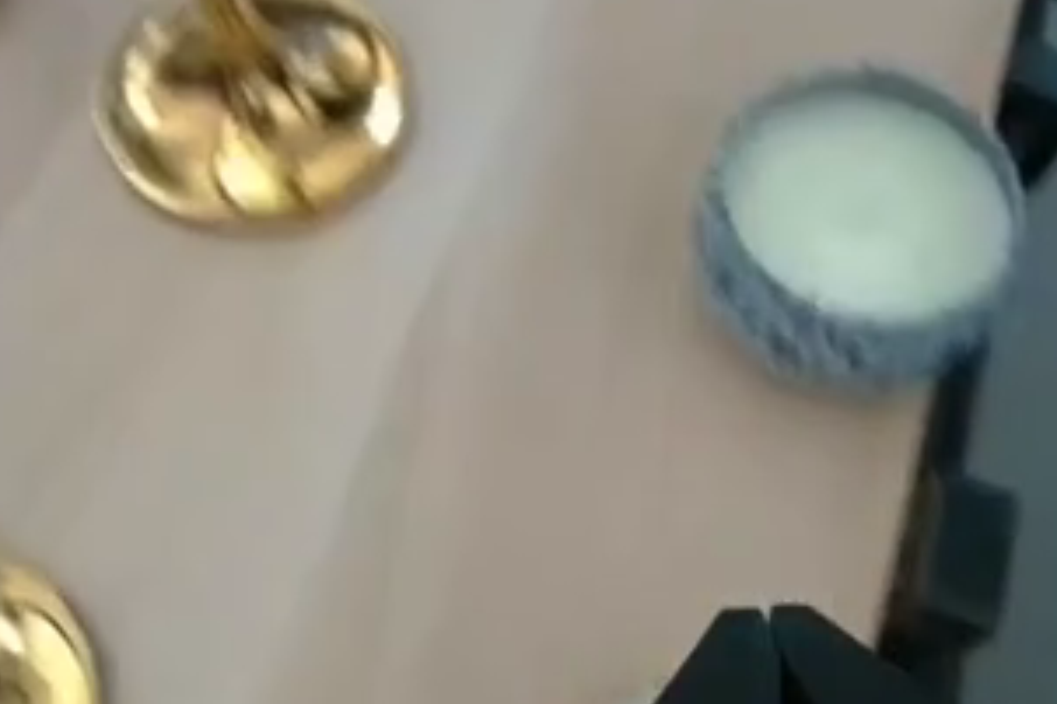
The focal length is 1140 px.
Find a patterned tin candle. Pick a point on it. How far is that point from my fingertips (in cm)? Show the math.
Where the fingertips would meet: pixel (755, 647), depth ≈ 11.0 cm
Patterned tin candle: pixel (862, 225), depth ≈ 22.5 cm
Forward = object depth − fingertip depth = 22.5 − 11.0 = 11.5 cm
Right of the fingertips ≈ 3.2 cm
Down from the fingertips ≈ -6.3 cm
Straight-line distance = √(forward² + right² + down²) = √(11.5² + 3.2² + (-6.3)²) = 13.5 cm
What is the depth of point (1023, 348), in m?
1.352
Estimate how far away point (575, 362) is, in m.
0.233
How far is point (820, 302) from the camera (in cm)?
21.4
